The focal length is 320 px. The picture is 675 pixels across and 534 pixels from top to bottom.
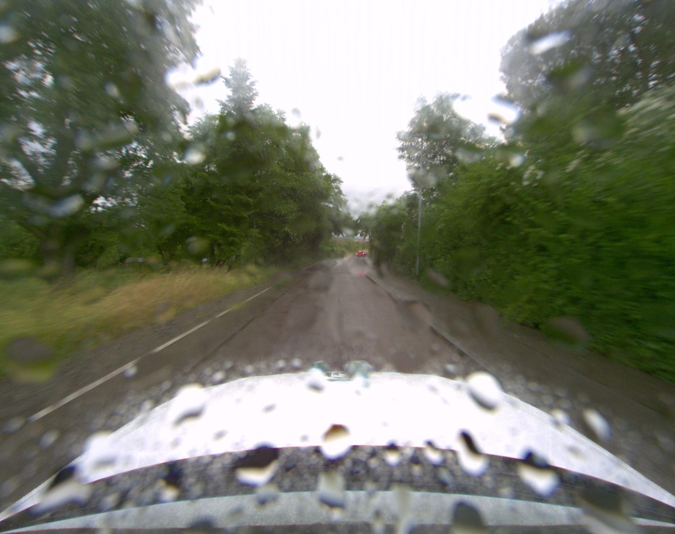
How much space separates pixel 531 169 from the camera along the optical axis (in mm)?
6360

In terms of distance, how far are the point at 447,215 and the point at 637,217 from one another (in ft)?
20.0

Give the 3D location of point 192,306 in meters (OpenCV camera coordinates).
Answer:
(-3.91, 1.03, 8.69)

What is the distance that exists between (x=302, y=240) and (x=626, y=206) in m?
23.3

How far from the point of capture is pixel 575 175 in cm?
493

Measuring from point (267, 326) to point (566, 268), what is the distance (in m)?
5.38

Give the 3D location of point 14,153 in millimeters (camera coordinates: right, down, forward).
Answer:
(-5488, -1903, 5316)

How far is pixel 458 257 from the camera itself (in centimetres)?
947

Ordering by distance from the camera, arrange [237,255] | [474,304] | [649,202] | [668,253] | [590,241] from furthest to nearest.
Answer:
[237,255], [474,304], [590,241], [649,202], [668,253]

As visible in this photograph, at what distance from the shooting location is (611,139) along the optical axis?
5064 mm

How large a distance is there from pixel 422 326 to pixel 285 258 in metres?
18.6

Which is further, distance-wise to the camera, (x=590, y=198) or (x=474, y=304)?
(x=474, y=304)

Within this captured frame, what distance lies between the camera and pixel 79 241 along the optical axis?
32.5ft

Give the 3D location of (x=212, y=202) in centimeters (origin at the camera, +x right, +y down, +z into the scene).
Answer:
(-700, -357, 1773)

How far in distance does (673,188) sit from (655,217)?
2.19ft

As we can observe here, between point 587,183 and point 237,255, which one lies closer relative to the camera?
point 587,183

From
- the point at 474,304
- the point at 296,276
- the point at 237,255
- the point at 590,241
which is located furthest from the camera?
the point at 296,276

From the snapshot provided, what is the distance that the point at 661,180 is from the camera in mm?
3980

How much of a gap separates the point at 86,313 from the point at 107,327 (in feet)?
1.62

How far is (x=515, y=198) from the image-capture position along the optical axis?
6.07 m

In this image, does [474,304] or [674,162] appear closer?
[674,162]

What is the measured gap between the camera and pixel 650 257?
3.68m

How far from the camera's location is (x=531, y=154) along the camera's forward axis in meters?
6.69
